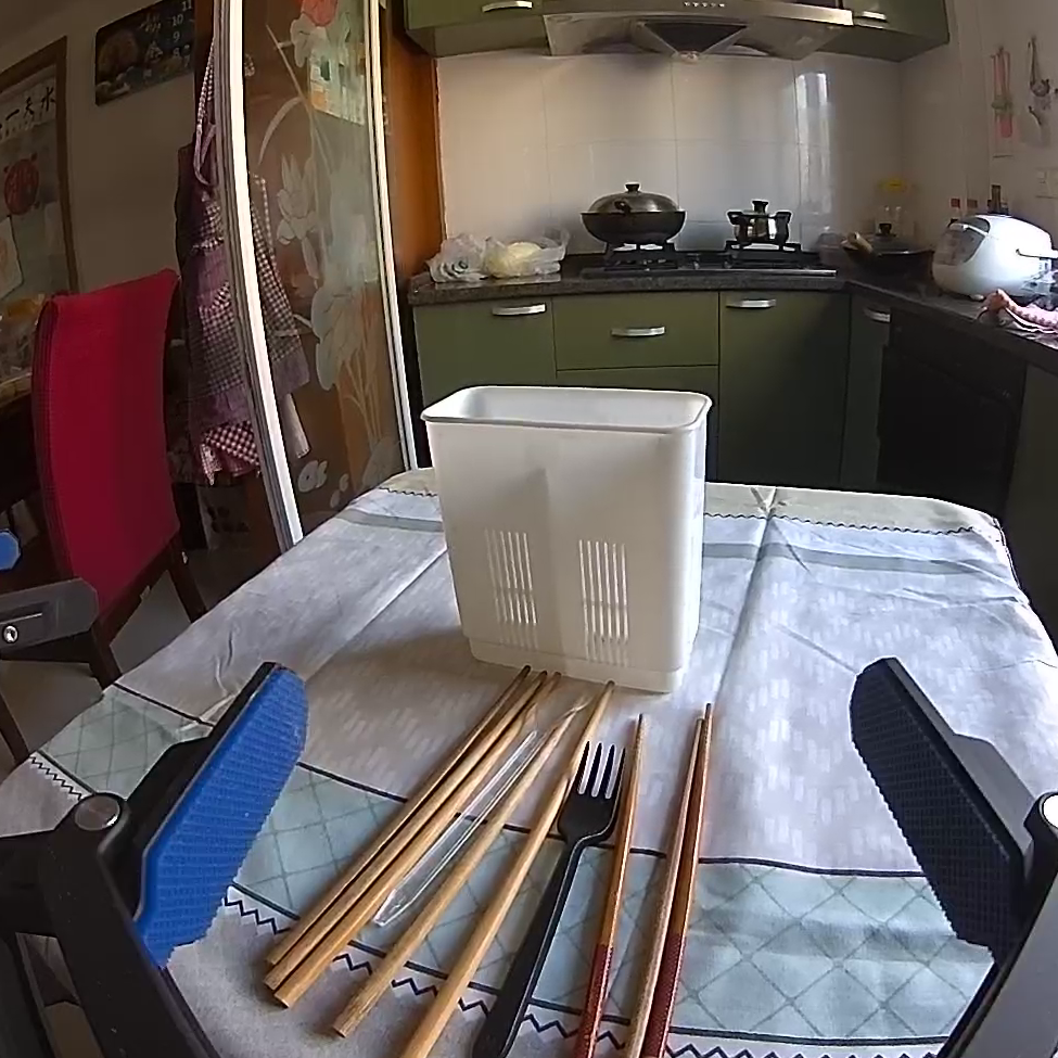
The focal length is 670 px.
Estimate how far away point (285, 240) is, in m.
1.099
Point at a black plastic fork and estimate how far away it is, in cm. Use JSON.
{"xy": [589, 807], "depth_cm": 28.8}
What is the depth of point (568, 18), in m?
1.595
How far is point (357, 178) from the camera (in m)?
1.471
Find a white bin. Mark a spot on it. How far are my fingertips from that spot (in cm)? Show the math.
Where the fingertips would meet: pixel (574, 673), depth: about 12.9 cm
White bin: pixel (572, 494), depth: about 32.6 cm
Forward = object depth - fingertip depth = 32.6 - 12.9 = 19.7 cm
Right of the fingertips: about 0.1 cm
Down from the fingertips: about -3.4 cm
Distance = sqrt(forward^2 + right^2 + down^2) = sqrt(19.7^2 + 0.1^2 + (-3.4)^2) = 20.0 cm
